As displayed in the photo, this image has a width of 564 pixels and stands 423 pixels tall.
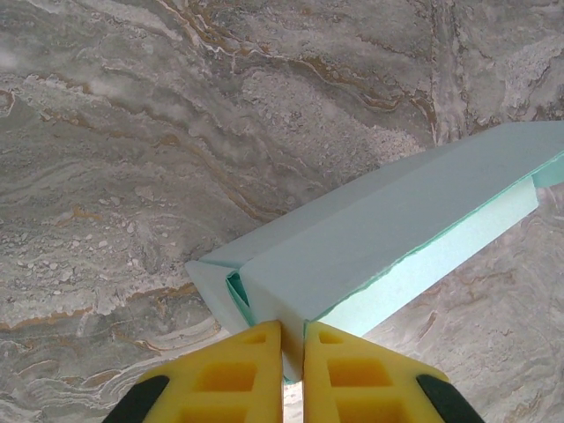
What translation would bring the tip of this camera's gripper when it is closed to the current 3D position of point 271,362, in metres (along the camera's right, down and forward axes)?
(-0.004, -0.005, -0.025)

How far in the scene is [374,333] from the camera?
244mm

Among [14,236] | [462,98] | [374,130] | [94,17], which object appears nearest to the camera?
[14,236]

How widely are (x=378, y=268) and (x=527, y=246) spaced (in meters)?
0.308

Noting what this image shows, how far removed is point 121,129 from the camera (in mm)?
193

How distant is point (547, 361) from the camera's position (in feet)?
1.021

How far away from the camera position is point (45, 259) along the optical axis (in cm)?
17.3

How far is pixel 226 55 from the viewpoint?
0.222m

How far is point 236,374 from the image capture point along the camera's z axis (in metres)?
0.072

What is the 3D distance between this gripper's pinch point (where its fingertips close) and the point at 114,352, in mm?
132

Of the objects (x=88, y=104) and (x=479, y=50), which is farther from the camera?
(x=479, y=50)

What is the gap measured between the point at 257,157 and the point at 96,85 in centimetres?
9.9

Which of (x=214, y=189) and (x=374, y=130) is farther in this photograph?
(x=374, y=130)

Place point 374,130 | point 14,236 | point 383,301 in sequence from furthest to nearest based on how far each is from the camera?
point 374,130 > point 14,236 > point 383,301

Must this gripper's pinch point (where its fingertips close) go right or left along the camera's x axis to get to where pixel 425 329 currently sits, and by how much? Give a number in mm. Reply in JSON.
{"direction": "right", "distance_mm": 104}

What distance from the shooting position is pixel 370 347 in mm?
74

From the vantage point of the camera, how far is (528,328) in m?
0.306

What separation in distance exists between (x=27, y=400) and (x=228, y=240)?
12.4 cm

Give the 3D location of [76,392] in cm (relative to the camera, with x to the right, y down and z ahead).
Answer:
(-10.6, 9.1, 17.2)

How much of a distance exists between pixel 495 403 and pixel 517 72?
1.006 feet

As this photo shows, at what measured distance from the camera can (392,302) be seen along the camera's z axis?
0.112 metres

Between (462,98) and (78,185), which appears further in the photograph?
(462,98)

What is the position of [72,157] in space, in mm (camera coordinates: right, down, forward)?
(-113, -29, 182)

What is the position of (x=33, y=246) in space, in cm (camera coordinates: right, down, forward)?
(-12.6, 1.7, 17.1)

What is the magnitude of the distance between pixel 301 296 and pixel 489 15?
0.378 m

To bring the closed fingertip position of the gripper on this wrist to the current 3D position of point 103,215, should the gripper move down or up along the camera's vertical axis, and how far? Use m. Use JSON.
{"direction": "up", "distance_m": 0.033}

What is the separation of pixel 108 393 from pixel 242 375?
0.482 ft
